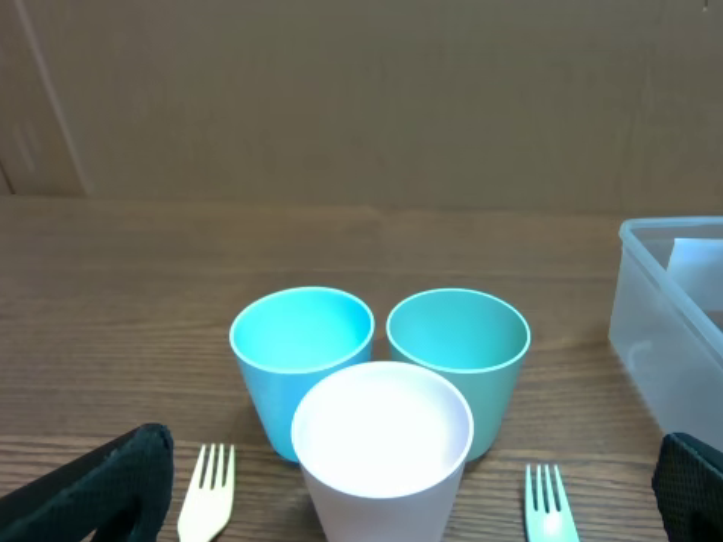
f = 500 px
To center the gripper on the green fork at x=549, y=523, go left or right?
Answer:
right
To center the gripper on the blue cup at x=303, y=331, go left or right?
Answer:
left
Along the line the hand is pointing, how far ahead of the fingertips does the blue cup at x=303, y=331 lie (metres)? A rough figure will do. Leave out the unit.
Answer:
0.18
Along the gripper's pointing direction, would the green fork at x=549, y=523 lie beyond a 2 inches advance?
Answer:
Yes.
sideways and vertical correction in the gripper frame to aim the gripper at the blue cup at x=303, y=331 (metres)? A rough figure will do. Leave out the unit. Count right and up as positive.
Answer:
-0.07, -0.09
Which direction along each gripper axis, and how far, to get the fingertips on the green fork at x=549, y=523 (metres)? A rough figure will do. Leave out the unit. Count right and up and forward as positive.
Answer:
0.07, -0.16, 0.10
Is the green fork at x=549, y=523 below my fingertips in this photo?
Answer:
Yes.
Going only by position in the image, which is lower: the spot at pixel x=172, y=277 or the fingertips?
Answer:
The fingertips.
